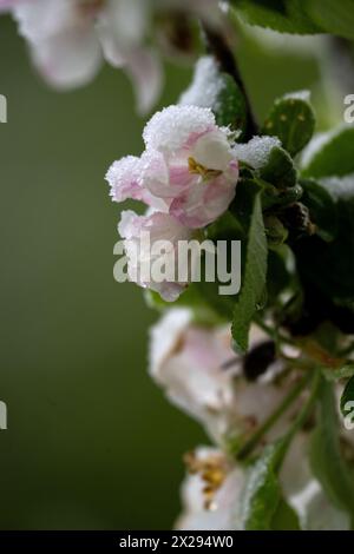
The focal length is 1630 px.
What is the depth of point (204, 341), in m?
0.436
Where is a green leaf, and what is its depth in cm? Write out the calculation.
Pixel: (249, 262)
Endpoints: (244, 351), (253, 182)
Size in the image = sqrt((253 - 244)^2 + (351 - 182)^2) = 169 px
Actual size ≈ 3.4 cm
Distance = focal length * actual size / size in the image = 1630 * 3.4 / 169 = 32.8 cm
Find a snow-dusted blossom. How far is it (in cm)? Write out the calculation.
Pixel: (175, 184)
Endpoints: (142, 285), (201, 109)
Size in the image = sqrt((201 - 142)^2 + (285 - 109)^2) = 186 px
Actual size ≈ 3.7 cm
Distance = focal length * actual size / size in the image = 1630 * 3.7 / 186 = 32.4 cm
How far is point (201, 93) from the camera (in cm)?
37.2
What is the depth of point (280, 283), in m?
0.378
